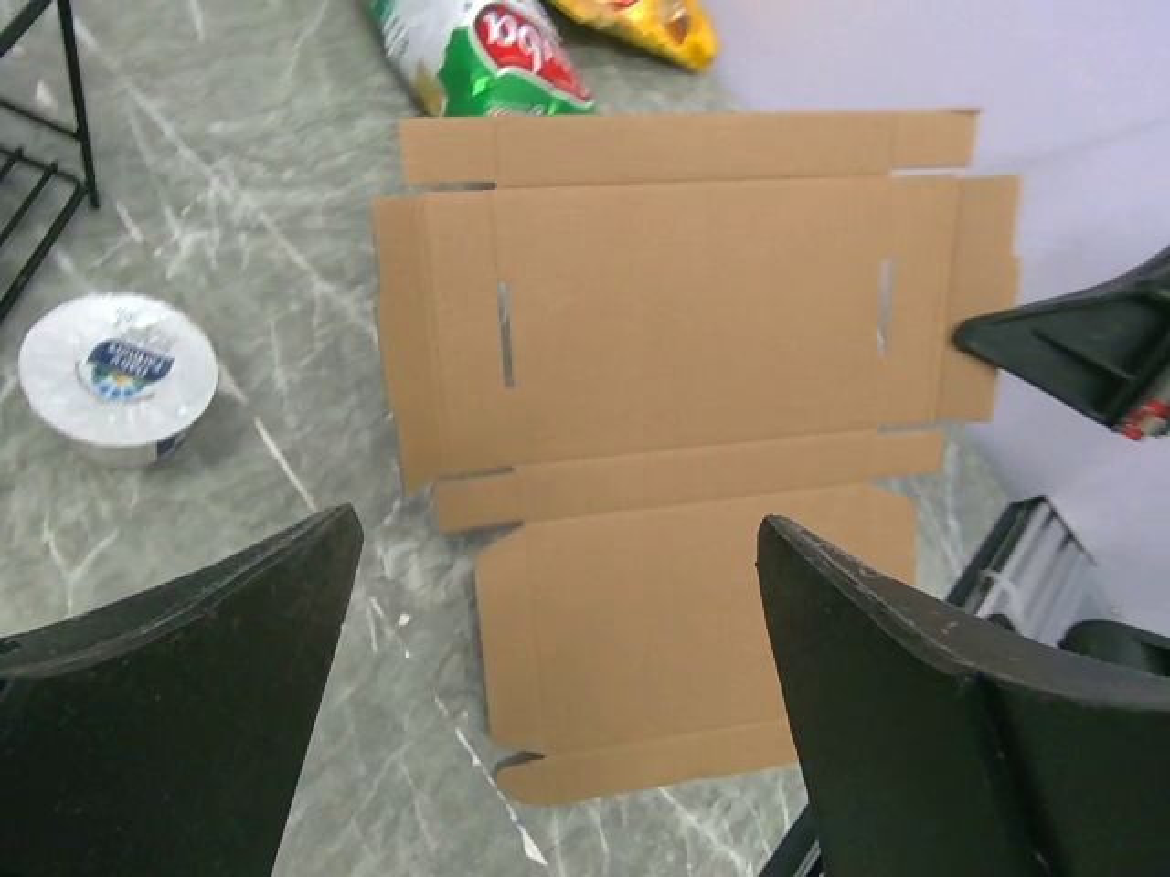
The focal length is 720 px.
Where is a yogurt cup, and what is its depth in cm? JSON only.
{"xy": [119, 373], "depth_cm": 30.9}
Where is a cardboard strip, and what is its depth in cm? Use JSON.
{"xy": [574, 488], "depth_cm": 35.6}
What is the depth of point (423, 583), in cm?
40.3
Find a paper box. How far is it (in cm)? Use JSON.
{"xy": [664, 329], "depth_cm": 34.1}
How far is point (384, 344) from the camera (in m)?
0.309
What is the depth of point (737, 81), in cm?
77.2
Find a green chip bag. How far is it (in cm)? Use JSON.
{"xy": [472, 55], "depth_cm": 44.8}
